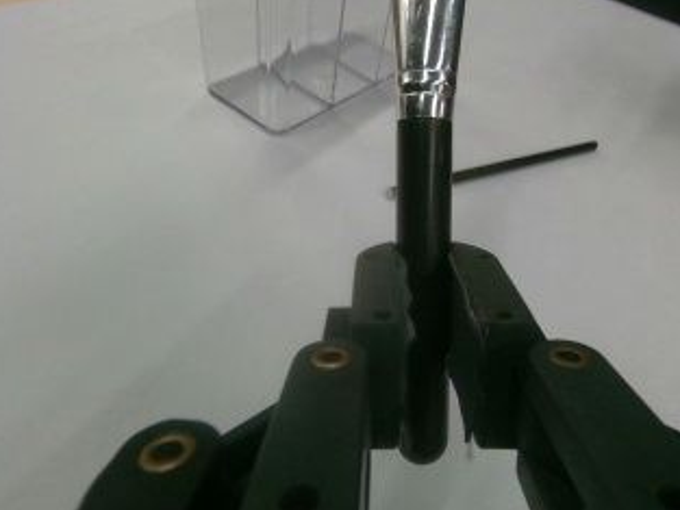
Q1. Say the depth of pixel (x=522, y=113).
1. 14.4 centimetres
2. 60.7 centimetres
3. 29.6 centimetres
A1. 3

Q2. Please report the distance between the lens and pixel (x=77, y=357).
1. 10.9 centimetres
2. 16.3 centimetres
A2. 2

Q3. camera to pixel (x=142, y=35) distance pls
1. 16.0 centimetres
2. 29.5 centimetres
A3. 2

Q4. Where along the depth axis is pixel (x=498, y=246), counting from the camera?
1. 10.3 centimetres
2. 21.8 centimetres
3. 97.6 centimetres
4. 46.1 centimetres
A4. 2

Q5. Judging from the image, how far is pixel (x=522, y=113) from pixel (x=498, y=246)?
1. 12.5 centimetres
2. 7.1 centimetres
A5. 1

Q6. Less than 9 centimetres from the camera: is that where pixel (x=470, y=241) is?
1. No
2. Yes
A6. 1

